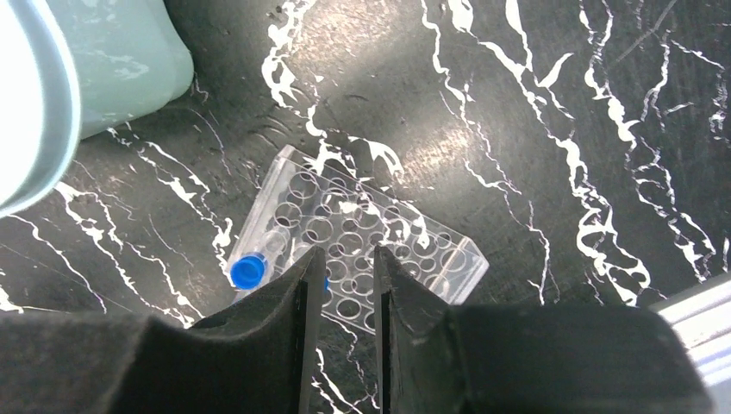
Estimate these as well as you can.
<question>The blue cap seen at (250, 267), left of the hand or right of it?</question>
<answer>left</answer>
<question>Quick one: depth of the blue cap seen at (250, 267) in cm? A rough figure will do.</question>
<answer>around 16 centimeters</answer>
